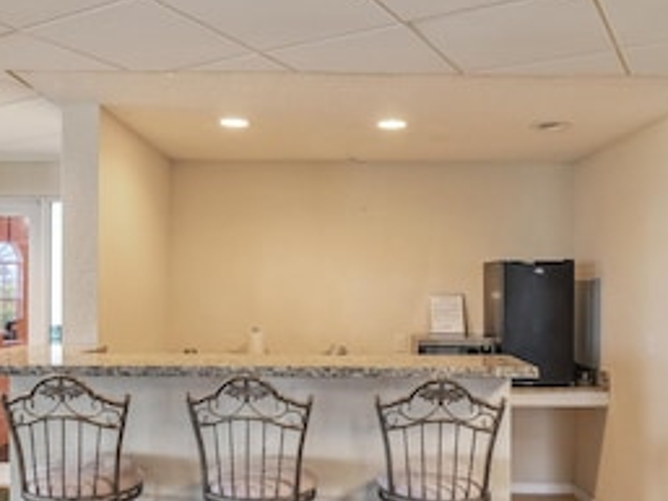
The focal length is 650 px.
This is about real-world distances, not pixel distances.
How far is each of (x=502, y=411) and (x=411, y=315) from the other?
2.29 m

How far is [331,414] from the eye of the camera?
2883 mm

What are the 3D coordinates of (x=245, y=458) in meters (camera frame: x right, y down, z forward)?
(-0.37, 0.89, 2.68)

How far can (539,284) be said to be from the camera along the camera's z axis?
4.47 metres

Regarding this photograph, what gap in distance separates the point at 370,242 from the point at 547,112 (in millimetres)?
1791

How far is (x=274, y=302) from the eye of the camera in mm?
4969

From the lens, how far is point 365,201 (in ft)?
16.5

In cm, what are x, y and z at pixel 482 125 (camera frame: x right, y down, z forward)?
(86, -71, 387)

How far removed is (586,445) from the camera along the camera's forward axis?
4670mm

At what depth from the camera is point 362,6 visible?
2.32 m

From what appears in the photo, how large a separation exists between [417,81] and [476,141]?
51.1 inches

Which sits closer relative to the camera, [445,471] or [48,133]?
[445,471]

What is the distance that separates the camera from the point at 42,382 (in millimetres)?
2485

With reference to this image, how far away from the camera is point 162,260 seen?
467 centimetres

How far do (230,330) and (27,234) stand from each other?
1.90 m

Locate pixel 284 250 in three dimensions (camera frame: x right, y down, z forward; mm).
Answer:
(-381, 25, 4997)

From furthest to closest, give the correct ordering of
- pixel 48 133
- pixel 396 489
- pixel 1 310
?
pixel 1 310
pixel 48 133
pixel 396 489

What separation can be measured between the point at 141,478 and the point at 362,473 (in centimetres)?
95

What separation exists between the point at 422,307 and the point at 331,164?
50.9 inches

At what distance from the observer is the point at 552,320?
14.6ft

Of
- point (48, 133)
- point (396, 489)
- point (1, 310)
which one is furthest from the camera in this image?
point (1, 310)

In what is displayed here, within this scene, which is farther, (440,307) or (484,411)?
(440,307)
